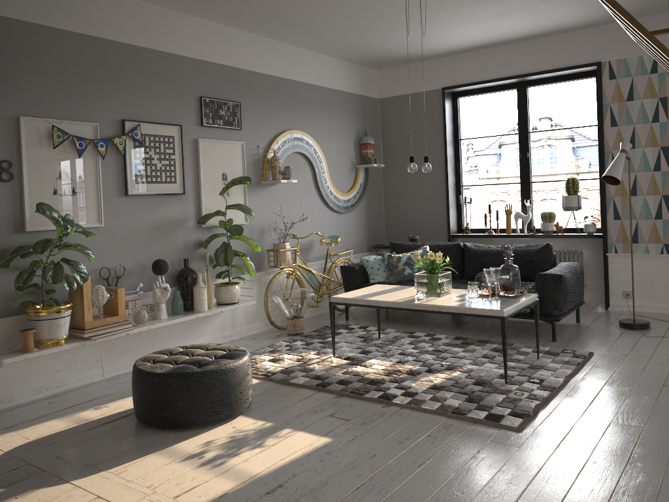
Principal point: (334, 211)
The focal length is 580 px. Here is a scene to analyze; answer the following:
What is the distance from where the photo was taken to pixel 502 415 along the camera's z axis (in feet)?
10.7

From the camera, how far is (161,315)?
183 inches

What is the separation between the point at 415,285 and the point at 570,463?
195cm

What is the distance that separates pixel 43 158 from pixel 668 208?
5.69 m

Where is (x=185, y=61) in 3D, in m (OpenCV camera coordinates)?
(-1.32, -1.33, 5.15)

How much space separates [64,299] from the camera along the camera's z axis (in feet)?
13.8

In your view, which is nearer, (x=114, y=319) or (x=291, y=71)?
(x=114, y=319)

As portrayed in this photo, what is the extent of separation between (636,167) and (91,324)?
534cm

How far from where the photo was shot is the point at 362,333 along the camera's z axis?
542 centimetres

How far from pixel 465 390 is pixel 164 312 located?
2433 mm

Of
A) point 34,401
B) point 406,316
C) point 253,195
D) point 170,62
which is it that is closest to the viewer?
point 34,401

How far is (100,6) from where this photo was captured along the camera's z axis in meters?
4.49

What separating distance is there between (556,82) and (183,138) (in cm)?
422

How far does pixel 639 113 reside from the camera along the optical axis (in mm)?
5928

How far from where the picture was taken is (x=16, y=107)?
156 inches

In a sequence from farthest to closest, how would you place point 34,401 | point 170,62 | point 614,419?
point 170,62 > point 34,401 > point 614,419

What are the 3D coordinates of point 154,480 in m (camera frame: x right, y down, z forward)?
(-0.85, 1.27, 2.72)

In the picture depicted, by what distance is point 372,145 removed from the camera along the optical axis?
7254mm

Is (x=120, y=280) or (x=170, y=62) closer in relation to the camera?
(x=120, y=280)

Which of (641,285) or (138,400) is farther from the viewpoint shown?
(641,285)

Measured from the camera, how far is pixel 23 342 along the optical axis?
12.2 ft

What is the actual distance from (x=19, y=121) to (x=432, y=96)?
15.9 ft

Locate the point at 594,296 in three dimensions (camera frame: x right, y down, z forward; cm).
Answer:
(293, 96, 651)
